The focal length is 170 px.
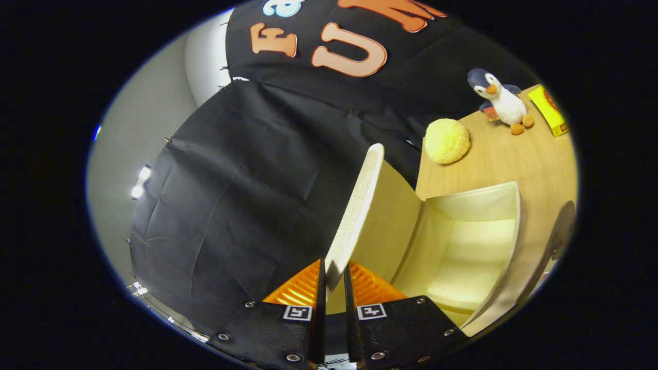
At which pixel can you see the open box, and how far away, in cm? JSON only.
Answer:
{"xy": [462, 246], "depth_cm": 28.7}

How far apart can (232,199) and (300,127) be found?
1.870 feet

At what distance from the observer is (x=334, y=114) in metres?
0.884

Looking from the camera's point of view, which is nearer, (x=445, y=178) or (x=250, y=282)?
(x=445, y=178)

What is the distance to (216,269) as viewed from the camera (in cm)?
59.5

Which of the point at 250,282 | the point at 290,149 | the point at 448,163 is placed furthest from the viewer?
the point at 290,149

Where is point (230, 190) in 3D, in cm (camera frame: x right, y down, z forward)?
(-51.1, -0.5, 72.1)

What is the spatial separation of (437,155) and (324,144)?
60.7cm

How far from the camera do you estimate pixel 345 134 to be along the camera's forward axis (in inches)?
35.17

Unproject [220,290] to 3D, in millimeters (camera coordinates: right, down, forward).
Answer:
(-584, 580, 562)

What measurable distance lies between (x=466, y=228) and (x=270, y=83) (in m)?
1.344

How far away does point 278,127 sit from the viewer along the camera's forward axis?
86.0 centimetres

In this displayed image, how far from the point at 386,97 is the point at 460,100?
38.7 centimetres

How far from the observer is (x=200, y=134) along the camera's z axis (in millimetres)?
763

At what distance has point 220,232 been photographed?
655 mm

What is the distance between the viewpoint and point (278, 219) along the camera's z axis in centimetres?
73.3

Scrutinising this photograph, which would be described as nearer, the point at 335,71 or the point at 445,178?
the point at 445,178

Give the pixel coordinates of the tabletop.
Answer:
[514,159]

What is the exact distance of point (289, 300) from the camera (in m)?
0.079
